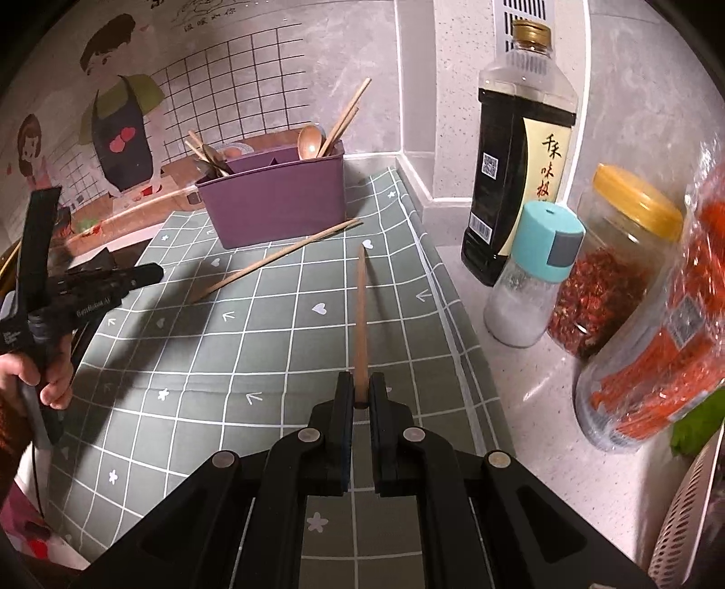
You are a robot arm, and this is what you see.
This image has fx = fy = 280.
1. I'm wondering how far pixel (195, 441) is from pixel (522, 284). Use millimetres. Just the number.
281
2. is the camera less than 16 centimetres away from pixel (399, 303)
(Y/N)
N
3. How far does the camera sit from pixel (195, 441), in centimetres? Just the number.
17.5
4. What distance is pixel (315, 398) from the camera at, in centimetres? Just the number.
20.1
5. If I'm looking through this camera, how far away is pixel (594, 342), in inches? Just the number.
7.1
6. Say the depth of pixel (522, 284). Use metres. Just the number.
0.184
